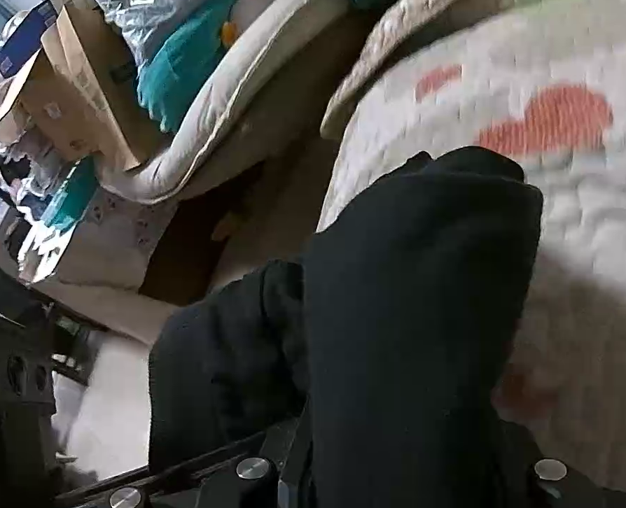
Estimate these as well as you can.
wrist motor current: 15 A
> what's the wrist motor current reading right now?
15 A
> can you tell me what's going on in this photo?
a gripper is up close to a bunched piece of cloth beside a quilted cover with a printed pattern, with bags and clutter piled up in the background.
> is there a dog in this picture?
no, there's no dog
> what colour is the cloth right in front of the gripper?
the cloth is black.
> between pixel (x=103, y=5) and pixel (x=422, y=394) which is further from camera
Pixel (x=103, y=5).
